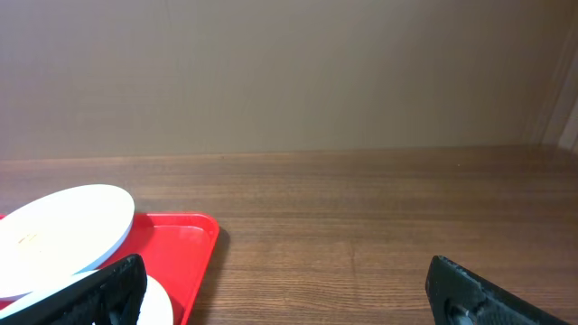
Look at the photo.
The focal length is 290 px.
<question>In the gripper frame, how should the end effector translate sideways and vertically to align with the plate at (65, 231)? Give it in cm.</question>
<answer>left by 30.5 cm, then down by 18.2 cm</answer>
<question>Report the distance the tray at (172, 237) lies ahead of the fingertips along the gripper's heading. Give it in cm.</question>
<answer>approx. 23.7 cm</answer>
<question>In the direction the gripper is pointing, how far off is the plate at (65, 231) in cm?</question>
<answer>approx. 24.9 cm</answer>
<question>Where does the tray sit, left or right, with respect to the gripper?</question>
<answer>left</answer>
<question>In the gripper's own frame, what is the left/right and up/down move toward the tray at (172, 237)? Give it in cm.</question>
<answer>left by 15.3 cm, then down by 18.1 cm</answer>
